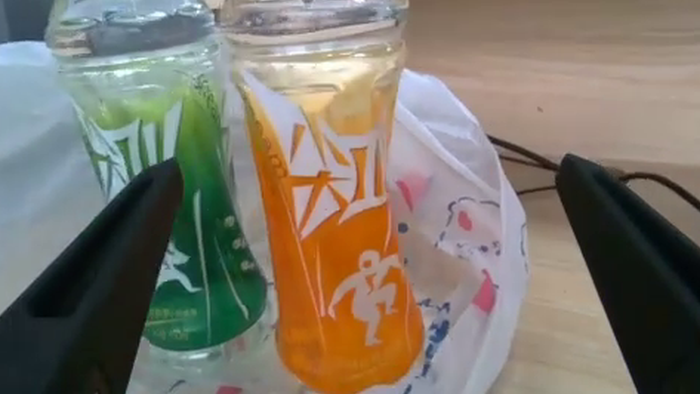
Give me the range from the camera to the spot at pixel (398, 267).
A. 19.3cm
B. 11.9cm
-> A. 19.3cm
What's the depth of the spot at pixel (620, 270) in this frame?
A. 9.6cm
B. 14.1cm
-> A. 9.6cm
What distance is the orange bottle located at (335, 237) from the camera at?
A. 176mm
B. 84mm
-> A. 176mm
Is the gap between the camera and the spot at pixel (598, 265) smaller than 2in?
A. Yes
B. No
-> B. No
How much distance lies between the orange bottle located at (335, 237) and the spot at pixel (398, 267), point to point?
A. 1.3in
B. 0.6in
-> A. 1.3in
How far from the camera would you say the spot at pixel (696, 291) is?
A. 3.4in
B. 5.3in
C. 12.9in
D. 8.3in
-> A. 3.4in
